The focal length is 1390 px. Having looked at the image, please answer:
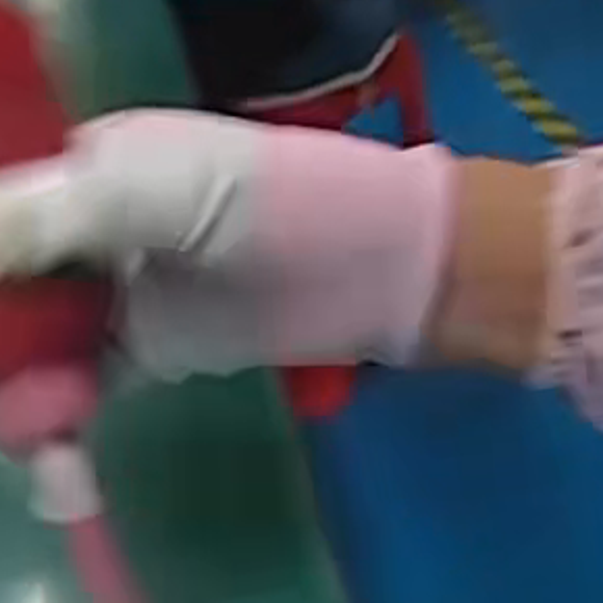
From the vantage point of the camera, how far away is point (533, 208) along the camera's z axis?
399mm

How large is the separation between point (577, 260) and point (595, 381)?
3.8 centimetres

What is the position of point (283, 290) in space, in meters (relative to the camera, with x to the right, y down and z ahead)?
(-0.005, -0.003, 0.373)

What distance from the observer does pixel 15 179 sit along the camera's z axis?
0.335 metres

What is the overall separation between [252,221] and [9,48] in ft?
0.252

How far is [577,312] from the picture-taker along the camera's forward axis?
37.9 cm

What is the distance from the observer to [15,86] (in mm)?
354

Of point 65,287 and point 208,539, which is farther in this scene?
point 208,539

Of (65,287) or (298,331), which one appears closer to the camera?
(65,287)

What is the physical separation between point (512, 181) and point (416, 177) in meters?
0.030

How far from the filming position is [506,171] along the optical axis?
1.279 ft

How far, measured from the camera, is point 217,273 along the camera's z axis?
366mm

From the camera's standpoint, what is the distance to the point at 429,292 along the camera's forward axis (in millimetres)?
374

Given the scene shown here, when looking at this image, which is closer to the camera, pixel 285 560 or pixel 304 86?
pixel 285 560

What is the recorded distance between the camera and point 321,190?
1.207 ft

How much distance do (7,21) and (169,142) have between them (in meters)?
0.052

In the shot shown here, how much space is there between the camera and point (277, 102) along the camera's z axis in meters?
1.829

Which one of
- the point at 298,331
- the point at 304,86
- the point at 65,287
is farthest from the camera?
the point at 304,86

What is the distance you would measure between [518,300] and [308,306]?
59mm

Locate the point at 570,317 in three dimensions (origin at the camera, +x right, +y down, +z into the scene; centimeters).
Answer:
(7.3, 0.4, 38.0)

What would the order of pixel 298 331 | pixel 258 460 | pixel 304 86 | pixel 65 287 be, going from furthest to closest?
pixel 304 86 > pixel 258 460 > pixel 298 331 > pixel 65 287

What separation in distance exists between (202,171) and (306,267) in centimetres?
3.7

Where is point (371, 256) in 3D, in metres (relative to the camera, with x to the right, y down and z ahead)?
(0.018, -0.012, 0.364)
